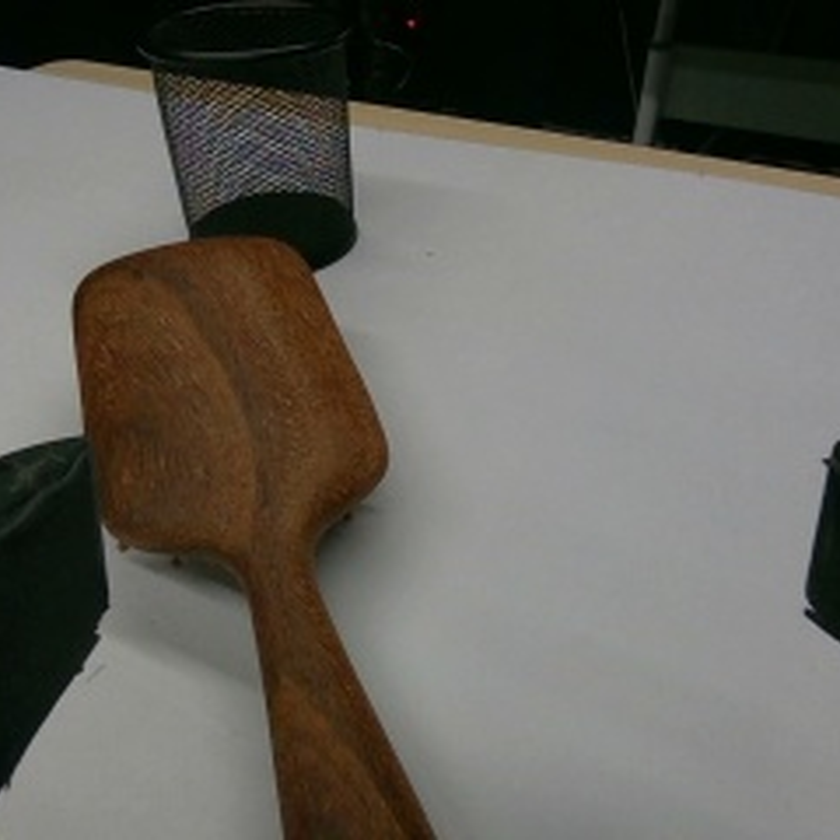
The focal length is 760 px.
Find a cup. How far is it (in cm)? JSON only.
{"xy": [246, 61], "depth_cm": 28.4}
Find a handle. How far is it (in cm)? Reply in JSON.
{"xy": [344, 789], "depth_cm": 14.7}
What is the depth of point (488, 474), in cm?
24.7
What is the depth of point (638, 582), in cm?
21.2
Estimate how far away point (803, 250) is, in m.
0.35
